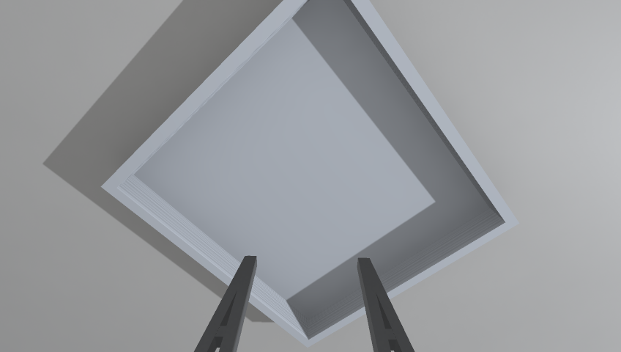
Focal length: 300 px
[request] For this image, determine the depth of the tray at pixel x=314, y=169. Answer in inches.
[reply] 7.1 in, roughly.
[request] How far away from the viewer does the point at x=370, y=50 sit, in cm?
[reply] It's roughly 15.4 cm from the lens.
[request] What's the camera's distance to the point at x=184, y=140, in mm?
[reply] Roughly 174 mm from the viewpoint.
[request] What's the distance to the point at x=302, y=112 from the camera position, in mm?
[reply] The camera is 167 mm from the point at x=302, y=112.
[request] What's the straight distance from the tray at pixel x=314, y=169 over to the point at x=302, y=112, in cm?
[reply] That's roughly 3.5 cm.
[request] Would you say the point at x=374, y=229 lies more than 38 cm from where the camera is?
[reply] no
